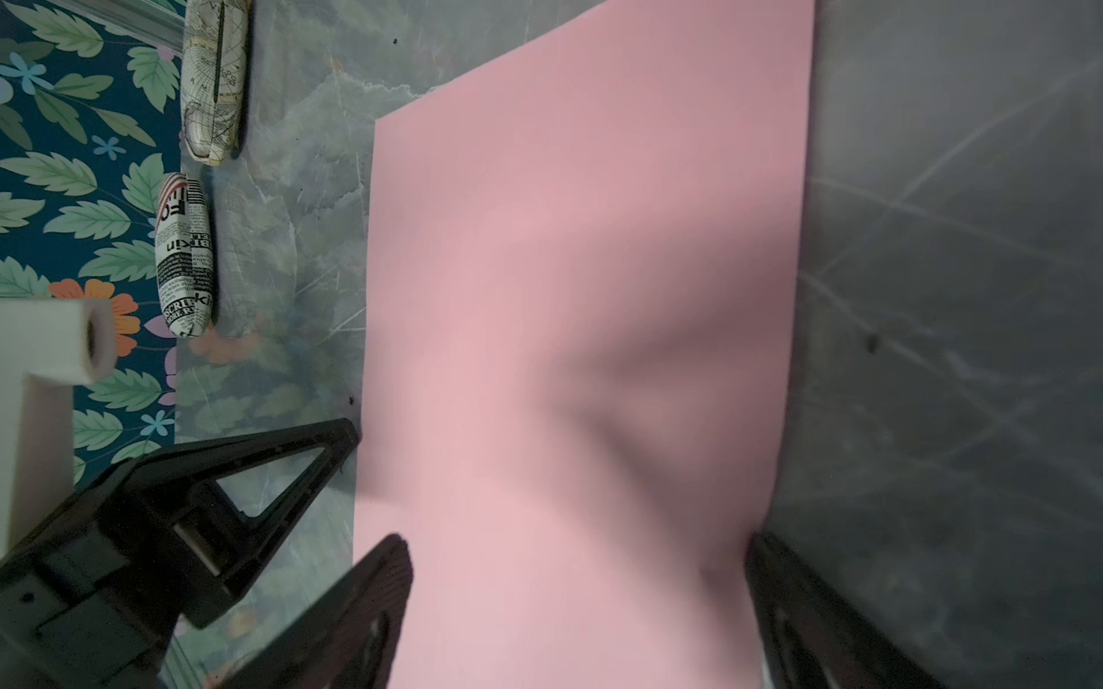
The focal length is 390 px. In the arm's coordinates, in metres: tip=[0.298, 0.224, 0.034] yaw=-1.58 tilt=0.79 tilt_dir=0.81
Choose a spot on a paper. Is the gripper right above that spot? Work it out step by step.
Paper: at (587, 188)
Where the gripper would land: (625, 519)
Error right in the image ≈ -0.011 m
Error up in the image ≈ 0.096 m
Image right, in the arm's axes = (cos(yaw), sin(yaw)) = (cos(-1.58), sin(-1.58)) = (-0.009, -1.000)
Image up, in the arm's axes = (-sin(yaw), cos(yaw)) = (1.000, -0.009)
Move = error right * image right + error up * image up = -0.011 * (-0.009, -1.000) + 0.096 * (1.000, -0.009) = (0.096, 0.010) m
Target = tip + move = (0.298, 0.224) + (0.096, 0.010) = (0.394, 0.234) m
Length of the move = sqrt(0.096^2 + 0.010^2) = 0.097 m
Lined up (within 0.02 m)? 0.097 >= 0.02, so no
